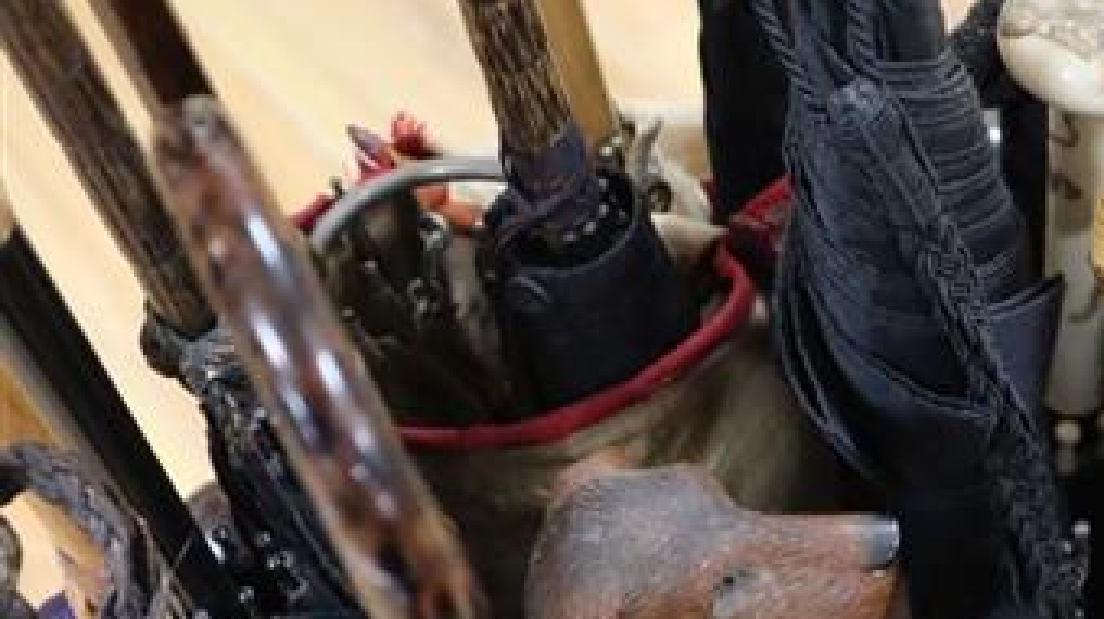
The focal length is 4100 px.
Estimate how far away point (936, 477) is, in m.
0.864
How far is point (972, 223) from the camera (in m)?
0.832
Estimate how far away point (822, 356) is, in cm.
85.9
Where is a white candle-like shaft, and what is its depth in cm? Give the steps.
Position in the image: (1069, 255)
Edge pixels: (1076, 415), (1079, 115)
Size in the image = √((1079 - 1076)² + (415 - 115)²) = 300 px
Physical size ≈ 6.4 cm
Depth = focal length · physical size / size in the image = 4100 · 6.4 / 300 = 87.5 cm
